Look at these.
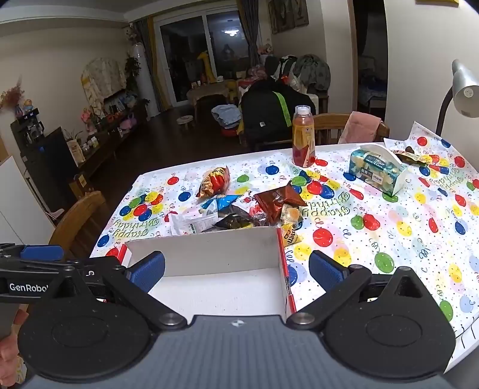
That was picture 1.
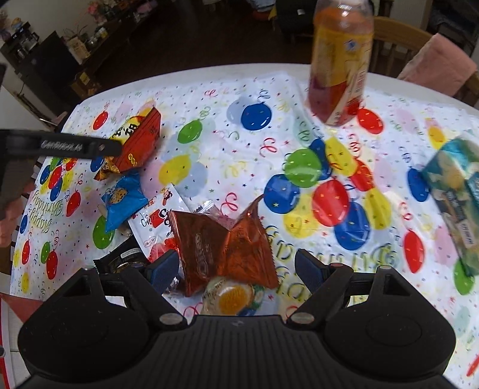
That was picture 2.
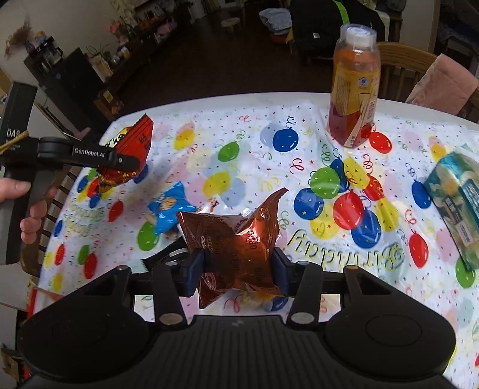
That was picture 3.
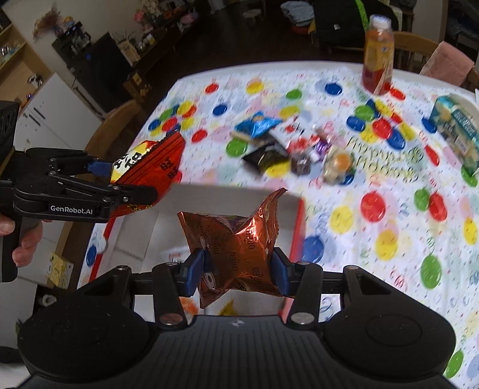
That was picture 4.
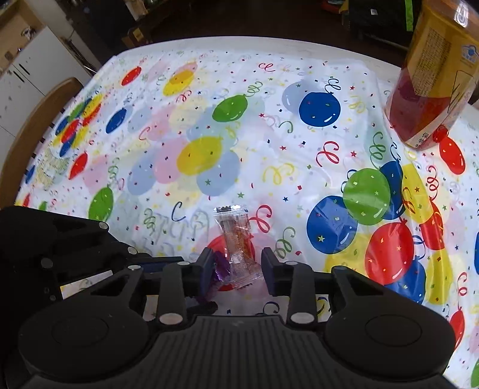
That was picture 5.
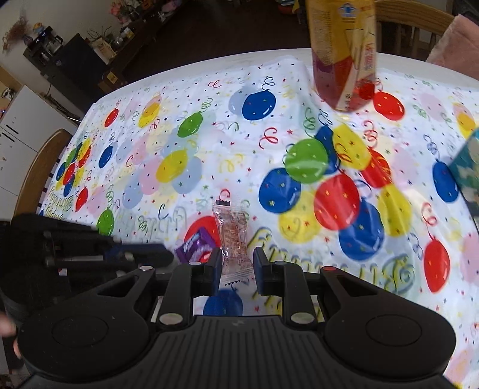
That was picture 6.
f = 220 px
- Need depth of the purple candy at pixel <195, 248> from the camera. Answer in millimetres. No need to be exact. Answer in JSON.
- {"result_mm": 216}
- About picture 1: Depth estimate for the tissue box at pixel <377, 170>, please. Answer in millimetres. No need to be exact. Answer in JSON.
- {"result_mm": 509}
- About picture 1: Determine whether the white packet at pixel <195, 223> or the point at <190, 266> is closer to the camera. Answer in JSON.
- {"result": "point at <190, 266>"}
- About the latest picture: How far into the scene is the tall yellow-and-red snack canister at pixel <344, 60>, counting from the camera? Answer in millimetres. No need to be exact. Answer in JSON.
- {"result_mm": 157}
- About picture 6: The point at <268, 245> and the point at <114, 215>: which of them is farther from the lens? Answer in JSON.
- {"result": "point at <114, 215>"}
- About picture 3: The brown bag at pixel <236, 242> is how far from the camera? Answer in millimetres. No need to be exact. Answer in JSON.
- {"result_mm": 128}
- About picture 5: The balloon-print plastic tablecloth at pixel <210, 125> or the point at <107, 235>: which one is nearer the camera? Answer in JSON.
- {"result": "point at <107, 235>"}
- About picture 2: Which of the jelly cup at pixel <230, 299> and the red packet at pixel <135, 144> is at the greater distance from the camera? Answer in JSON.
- {"result": "red packet"}
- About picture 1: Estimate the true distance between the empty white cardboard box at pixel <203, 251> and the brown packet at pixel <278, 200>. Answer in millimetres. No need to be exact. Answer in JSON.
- {"result_mm": 203}
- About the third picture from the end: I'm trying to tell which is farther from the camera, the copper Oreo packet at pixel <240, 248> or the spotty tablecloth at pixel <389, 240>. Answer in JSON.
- {"result": "spotty tablecloth"}
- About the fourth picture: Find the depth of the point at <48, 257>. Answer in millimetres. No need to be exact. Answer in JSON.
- {"result_mm": 1381}
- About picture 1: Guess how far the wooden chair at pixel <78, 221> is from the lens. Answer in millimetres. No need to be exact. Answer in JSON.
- {"result_mm": 655}
